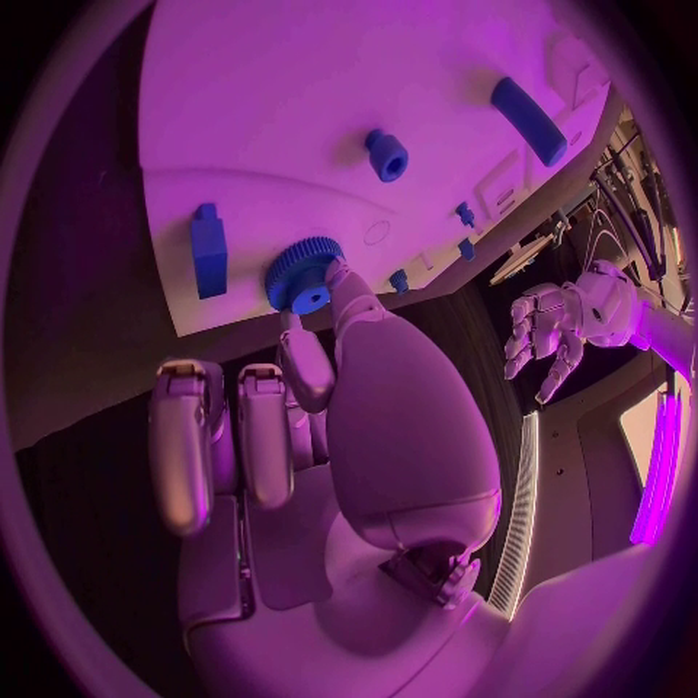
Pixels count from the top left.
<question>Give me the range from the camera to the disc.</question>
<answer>Roughly 11.8 centimeters from the viewpoint.</answer>
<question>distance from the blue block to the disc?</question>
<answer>Roughly 6.7 centimeters.</answer>
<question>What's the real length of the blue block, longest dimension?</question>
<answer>3.1 centimeters.</answer>
